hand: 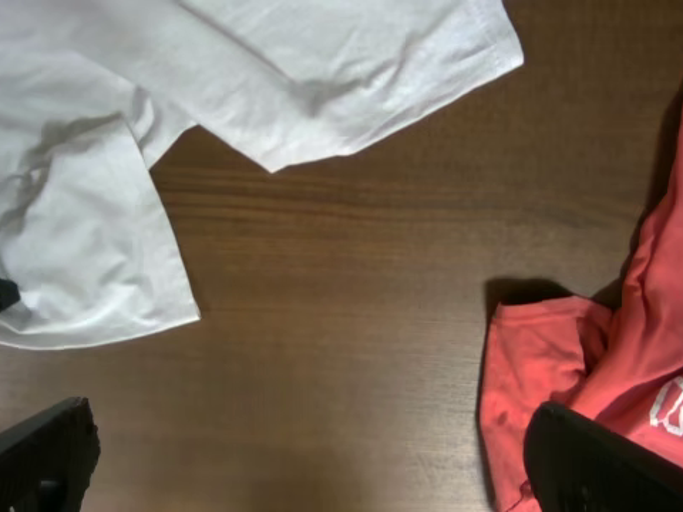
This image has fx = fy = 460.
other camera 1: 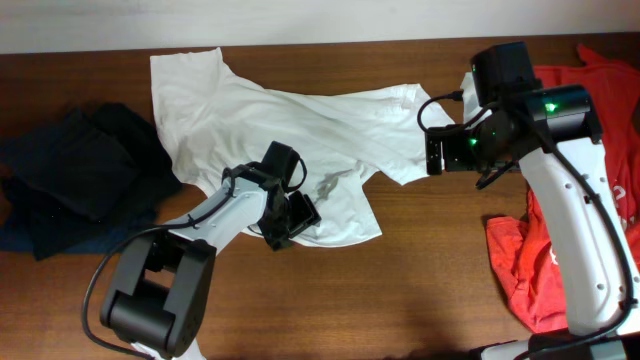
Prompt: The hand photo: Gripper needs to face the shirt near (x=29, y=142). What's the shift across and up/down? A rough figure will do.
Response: Left by 21 cm, then up by 1 cm

